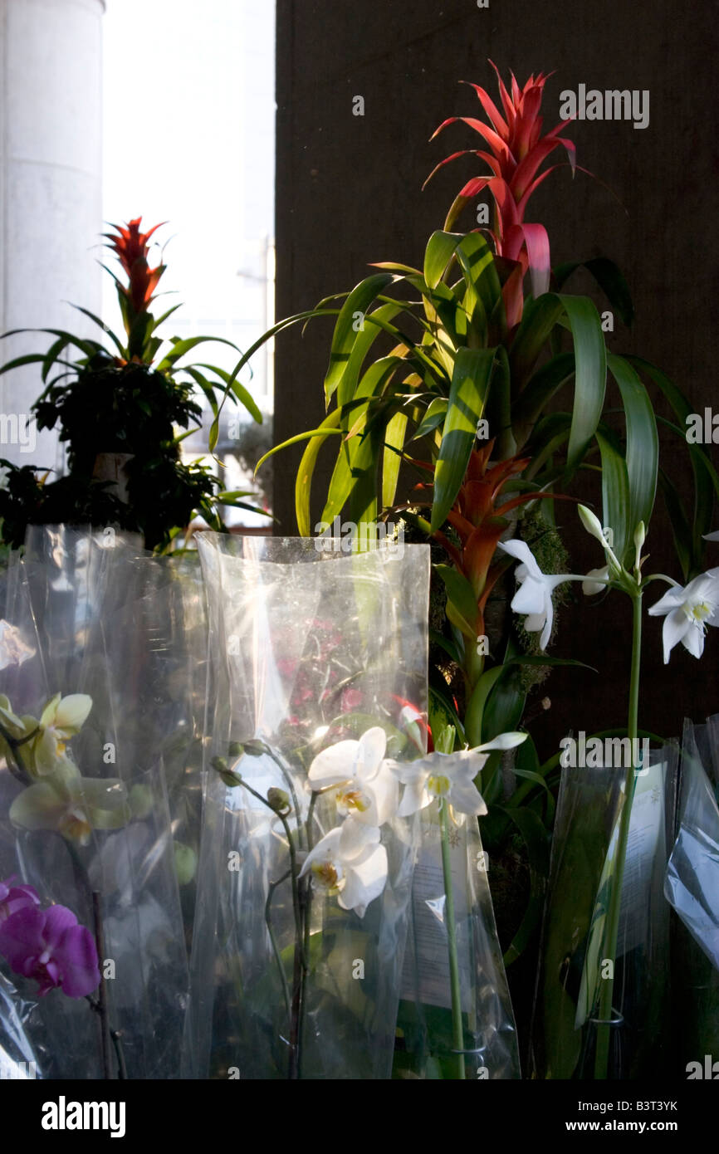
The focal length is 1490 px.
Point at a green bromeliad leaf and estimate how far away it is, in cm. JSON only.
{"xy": [461, 425], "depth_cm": 120.2}
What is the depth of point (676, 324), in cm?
163.8
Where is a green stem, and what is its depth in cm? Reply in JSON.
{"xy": [622, 849], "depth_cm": 110.5}
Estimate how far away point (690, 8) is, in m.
1.604
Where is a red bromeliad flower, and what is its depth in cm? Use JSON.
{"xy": [512, 181], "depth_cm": 137.4}
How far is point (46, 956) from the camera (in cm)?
106.1
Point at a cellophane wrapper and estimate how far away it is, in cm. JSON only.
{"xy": [300, 704], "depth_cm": 108.2}
